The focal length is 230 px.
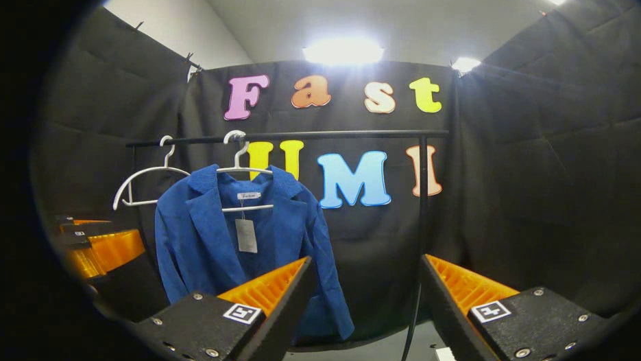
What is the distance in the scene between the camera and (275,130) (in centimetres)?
118.8

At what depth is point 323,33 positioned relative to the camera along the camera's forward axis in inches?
91.25

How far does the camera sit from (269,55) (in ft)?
9.196

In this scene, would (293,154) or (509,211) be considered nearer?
(509,211)

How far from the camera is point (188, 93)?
3.999ft

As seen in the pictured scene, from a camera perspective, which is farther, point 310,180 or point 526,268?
point 310,180

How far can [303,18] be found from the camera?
199.4 centimetres

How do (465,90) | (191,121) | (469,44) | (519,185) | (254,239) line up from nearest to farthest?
1. (254,239)
2. (519,185)
3. (465,90)
4. (191,121)
5. (469,44)

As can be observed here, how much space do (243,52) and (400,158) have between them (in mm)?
2976

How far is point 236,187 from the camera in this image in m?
0.486

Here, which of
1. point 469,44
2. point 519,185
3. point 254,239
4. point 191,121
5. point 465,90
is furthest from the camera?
point 469,44

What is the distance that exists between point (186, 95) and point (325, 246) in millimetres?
1437

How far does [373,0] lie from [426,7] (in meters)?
0.631

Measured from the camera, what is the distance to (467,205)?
96.3cm

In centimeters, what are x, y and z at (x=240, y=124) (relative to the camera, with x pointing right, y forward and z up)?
(-49.7, 122.6, 36.0)

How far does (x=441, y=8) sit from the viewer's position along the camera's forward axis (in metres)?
1.451

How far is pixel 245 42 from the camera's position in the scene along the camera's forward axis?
2.411 m

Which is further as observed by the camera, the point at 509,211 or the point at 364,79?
the point at 364,79

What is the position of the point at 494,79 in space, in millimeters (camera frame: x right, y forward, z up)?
(849, 730, 568)

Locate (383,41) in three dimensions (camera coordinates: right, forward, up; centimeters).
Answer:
(77.3, 238.9, 218.5)

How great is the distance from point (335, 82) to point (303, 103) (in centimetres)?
24.3

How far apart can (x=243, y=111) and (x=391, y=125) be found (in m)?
0.882

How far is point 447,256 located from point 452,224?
0.203m
